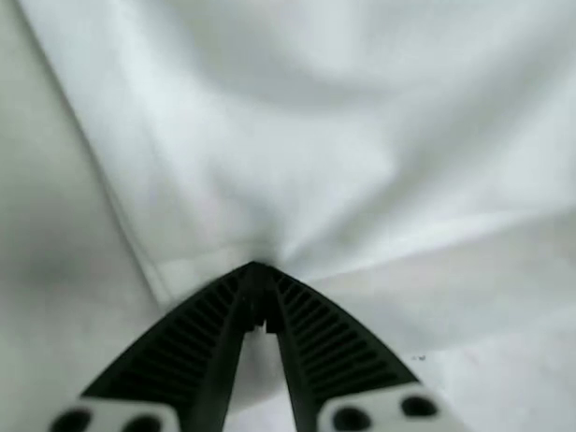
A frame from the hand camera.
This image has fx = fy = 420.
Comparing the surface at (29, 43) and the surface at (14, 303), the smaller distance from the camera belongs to the surface at (29, 43).
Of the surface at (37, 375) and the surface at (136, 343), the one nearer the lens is the surface at (136, 343).
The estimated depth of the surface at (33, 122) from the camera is 100 mm.
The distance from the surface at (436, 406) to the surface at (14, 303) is 113 mm.
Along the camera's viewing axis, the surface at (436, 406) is 88 mm out.
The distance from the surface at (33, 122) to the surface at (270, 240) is 76 mm.
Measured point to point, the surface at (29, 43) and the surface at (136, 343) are 76 mm apart.
